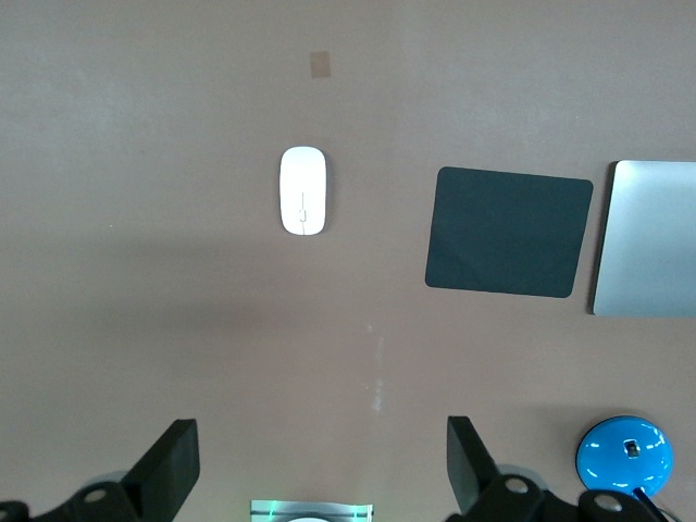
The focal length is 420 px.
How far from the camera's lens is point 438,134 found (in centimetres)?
53.7

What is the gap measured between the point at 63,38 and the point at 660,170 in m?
0.769

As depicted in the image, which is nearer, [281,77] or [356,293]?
[281,77]

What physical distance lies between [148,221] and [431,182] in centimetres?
38.0

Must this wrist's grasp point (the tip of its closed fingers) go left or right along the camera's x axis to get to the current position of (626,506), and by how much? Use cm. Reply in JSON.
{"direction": "right", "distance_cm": 7.1}

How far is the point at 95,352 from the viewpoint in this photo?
60.9cm

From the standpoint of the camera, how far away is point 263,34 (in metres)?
0.509

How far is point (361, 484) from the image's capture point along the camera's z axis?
26.10 inches

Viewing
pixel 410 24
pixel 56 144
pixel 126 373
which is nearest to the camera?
pixel 410 24

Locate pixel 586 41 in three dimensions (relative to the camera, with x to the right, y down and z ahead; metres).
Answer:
(0.288, -0.274, 0.511)

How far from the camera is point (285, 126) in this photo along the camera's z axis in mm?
535

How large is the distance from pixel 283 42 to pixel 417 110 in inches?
7.22

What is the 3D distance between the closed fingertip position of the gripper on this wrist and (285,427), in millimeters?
516

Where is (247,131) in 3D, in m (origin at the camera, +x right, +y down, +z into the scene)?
(-0.133, -0.172, 0.536)

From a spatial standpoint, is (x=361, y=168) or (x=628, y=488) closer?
(x=361, y=168)

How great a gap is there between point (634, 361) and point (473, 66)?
0.477 m

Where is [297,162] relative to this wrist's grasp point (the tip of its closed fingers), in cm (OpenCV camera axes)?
(-5.8, -19.3, 37.0)

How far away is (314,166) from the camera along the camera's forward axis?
53.3 cm

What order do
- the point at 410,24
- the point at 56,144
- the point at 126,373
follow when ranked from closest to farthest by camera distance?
the point at 410,24, the point at 56,144, the point at 126,373

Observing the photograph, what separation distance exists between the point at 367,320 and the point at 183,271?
26.4 cm

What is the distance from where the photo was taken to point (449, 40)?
0.511m

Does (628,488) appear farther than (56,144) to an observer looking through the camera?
Yes

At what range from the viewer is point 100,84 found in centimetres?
52.2

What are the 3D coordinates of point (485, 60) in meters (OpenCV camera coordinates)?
(0.165, -0.253, 0.516)

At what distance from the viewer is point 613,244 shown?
0.565m

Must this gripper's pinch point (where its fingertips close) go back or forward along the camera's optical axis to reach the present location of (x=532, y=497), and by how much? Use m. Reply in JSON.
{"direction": "back", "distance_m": 0.065}

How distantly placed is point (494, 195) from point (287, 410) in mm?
427
